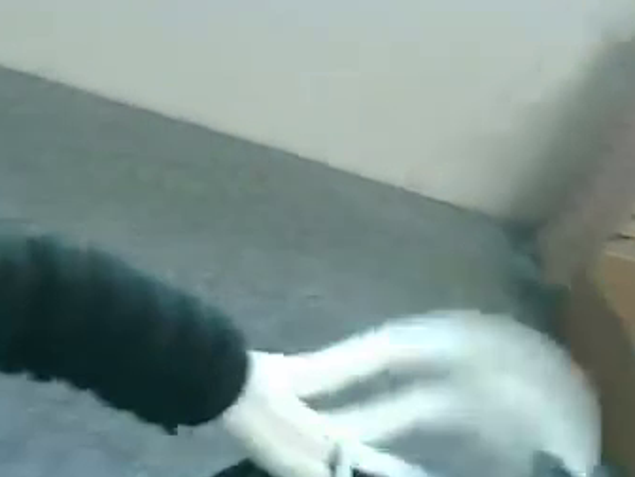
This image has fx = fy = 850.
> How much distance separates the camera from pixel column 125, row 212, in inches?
I'd estimate 16.5 in.
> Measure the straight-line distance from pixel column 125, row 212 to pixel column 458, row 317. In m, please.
0.188 m or so.
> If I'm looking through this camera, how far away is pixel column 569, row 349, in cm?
I'd estimate 51.0 cm.
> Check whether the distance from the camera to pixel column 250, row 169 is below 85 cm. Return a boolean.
True
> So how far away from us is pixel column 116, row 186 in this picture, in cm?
Roughly 43.3 cm from the viewpoint.
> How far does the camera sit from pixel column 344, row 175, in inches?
Approximately 21.7 in.
